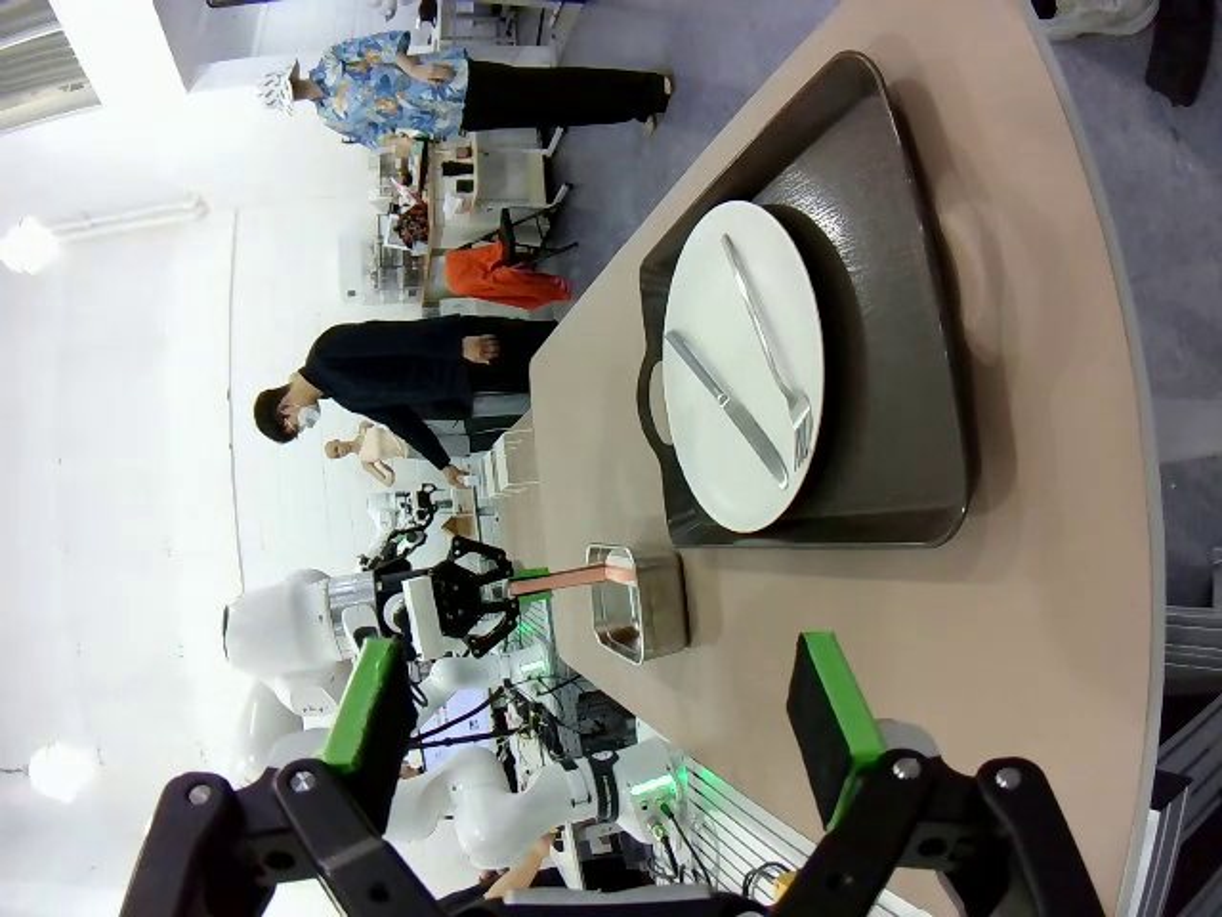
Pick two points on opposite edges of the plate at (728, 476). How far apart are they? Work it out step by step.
True size ~ 25.6 cm
Edge pixels: (743, 201), (743, 532)
Size in the image = 532 - 201 = 331 px
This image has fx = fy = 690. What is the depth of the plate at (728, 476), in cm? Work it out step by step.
Depth = focal length * true size / size in the image = 690 * 25.6 / 331 = 53.4 cm
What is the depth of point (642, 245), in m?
0.75
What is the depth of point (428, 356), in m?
2.33
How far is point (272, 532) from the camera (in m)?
4.03
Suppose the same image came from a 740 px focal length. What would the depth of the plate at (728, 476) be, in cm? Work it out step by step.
Depth = focal length * true size / size in the image = 740 * 25.6 / 331 = 57.2 cm
